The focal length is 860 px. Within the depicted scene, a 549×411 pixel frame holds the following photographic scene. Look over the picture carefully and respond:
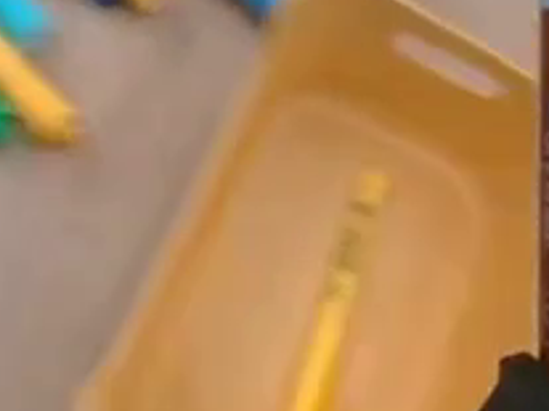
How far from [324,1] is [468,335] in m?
0.16

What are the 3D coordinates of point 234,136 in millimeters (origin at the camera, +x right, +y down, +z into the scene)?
(-13, -26, 351)

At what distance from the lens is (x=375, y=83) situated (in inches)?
14.87

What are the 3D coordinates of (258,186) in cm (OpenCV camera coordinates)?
(-0.5, -0.8, 38.2)

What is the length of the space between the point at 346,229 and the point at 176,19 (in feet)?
0.39

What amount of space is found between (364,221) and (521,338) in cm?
8.8

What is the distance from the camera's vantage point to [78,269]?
36.5 cm

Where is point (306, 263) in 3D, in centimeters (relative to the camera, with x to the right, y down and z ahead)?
(1.5, 2.5, 37.9)

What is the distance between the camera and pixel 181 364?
35.5 centimetres

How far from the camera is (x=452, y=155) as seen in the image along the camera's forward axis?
1.296 ft

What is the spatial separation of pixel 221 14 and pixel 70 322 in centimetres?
15.1

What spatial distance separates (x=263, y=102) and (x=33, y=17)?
93 mm

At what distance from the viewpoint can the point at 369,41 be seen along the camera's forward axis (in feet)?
1.17

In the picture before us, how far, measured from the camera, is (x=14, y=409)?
344 millimetres

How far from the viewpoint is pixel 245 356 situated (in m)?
0.36

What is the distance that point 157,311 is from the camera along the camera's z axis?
1.142 ft

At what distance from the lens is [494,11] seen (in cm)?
42.5
